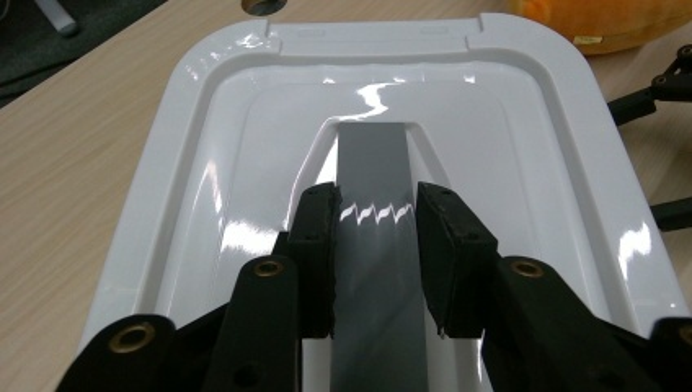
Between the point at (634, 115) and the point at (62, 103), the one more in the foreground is the point at (634, 115).
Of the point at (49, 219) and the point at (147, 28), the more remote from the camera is the point at (147, 28).
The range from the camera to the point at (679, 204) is 8.4 in.
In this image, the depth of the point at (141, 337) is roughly 2.4 in.
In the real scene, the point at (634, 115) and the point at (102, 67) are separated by 18.3 in, point to point.
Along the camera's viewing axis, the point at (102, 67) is 13.5 in out.
